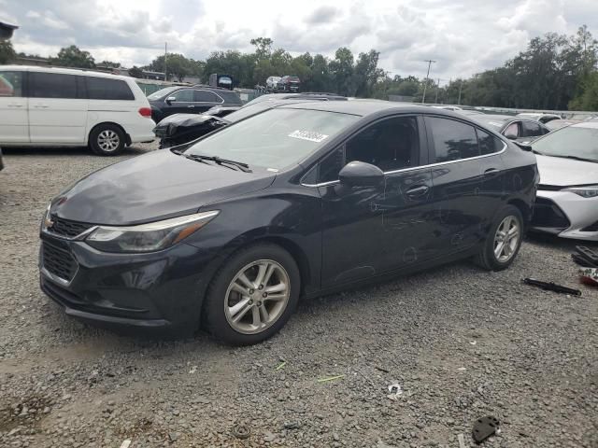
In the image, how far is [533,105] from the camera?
3078 inches

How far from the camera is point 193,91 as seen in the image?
14.8 meters

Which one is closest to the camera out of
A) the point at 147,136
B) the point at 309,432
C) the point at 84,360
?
the point at 309,432

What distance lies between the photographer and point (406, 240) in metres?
4.10

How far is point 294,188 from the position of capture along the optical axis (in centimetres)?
346

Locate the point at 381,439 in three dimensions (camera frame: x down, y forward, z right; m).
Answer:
(1.10, 2.61, 0.42)

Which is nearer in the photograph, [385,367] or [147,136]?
[385,367]

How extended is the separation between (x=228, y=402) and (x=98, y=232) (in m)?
1.23

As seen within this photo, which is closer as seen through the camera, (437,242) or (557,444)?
(557,444)

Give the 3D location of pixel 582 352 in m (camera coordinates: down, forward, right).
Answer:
(0.92, 3.64, 2.02)

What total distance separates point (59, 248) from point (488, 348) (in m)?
2.94

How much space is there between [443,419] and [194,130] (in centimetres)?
771

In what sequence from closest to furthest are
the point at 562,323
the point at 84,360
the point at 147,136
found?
the point at 84,360, the point at 562,323, the point at 147,136

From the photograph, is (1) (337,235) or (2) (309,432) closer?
(2) (309,432)

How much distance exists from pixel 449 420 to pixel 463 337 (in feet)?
3.47

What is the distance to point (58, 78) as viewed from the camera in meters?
10.1

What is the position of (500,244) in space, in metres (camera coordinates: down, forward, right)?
(0.20, 5.12, 2.02)

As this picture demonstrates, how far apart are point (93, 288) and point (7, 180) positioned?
6205 mm

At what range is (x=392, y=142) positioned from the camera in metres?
4.09

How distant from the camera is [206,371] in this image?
122 inches

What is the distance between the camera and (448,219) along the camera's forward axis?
14.4 ft

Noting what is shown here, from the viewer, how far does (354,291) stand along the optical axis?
4445 mm

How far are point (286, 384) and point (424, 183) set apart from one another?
79.9 inches
